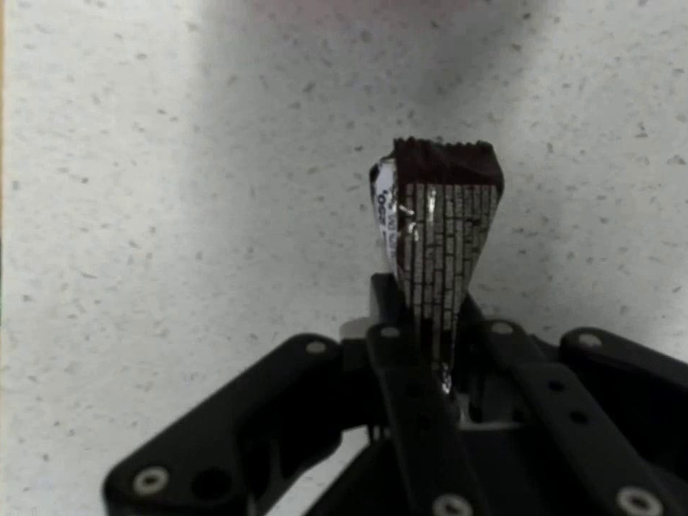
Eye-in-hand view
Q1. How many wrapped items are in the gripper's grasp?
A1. Just one

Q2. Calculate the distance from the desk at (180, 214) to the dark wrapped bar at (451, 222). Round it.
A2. 0.08 metres

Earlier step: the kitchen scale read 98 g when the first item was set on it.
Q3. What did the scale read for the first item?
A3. The scale read 98 g.

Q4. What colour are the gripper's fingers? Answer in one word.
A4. Black

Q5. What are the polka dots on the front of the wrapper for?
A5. No polka dots; it's a brick-like pattern

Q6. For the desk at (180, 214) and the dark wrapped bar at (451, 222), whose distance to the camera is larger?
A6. the desk

